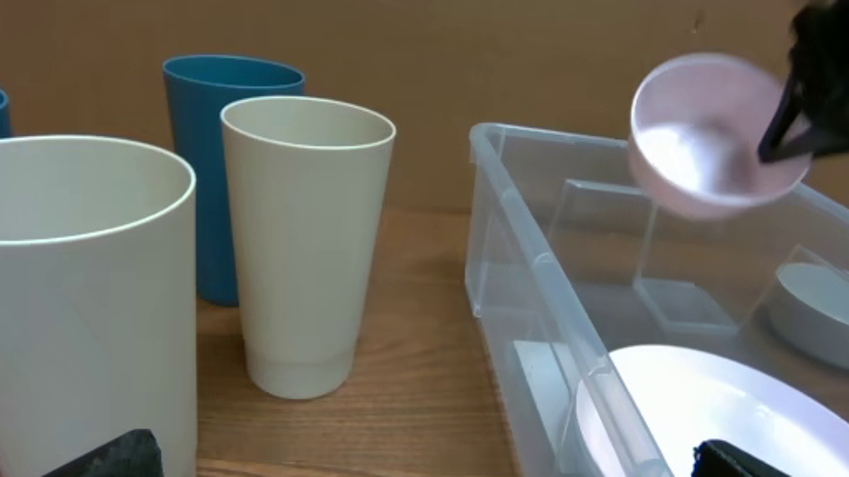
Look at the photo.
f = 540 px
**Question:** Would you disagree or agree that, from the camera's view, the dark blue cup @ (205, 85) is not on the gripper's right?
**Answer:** Agree.

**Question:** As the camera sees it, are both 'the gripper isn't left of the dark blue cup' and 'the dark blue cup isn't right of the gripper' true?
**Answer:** Yes.

